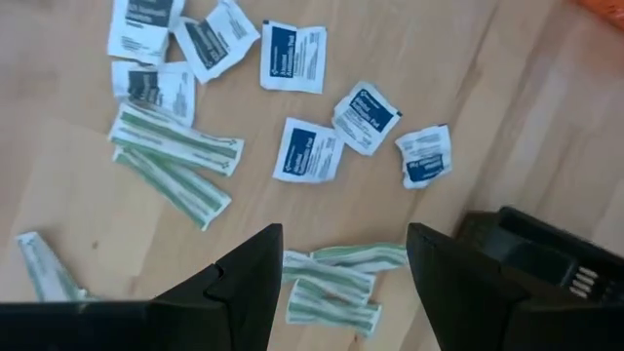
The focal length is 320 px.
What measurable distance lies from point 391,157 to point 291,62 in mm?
109

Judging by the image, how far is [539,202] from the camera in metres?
0.28

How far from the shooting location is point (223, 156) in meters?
0.24

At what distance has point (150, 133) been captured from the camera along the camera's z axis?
0.738ft

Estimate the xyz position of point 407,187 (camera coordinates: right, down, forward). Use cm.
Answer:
(7.7, 0.8, 26.2)

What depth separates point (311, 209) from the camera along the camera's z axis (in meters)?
0.26

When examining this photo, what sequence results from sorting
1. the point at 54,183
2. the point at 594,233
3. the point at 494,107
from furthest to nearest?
the point at 594,233, the point at 494,107, the point at 54,183

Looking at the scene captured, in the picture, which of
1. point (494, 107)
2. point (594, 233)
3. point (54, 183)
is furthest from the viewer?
point (594, 233)

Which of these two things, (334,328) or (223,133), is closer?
(223,133)

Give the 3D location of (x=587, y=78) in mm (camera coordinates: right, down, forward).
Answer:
(240, -88, 274)

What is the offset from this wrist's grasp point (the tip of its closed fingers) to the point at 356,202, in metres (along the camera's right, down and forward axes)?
(0.024, 0.000, 0.150)

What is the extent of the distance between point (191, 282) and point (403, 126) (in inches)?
8.79

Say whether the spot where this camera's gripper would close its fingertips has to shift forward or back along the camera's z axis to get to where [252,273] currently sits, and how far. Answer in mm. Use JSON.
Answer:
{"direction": "back", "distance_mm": 38}

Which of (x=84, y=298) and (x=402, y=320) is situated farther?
(x=402, y=320)

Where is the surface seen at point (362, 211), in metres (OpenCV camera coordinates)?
(0.039, 0.027, 0.261)

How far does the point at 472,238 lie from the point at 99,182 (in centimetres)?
29.1

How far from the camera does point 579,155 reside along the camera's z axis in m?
0.28

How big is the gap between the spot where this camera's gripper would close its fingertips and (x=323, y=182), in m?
0.14

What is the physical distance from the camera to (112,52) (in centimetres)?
21.7

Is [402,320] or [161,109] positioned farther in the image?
[402,320]

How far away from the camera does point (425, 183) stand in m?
0.26

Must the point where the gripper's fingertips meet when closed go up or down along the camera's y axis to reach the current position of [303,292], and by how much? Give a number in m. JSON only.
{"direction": "down", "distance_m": 0.073}

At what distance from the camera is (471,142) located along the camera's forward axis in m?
0.27

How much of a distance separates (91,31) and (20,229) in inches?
5.88

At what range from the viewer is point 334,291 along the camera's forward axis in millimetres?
261

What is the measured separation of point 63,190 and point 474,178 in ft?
1.06

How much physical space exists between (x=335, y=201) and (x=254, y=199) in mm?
65
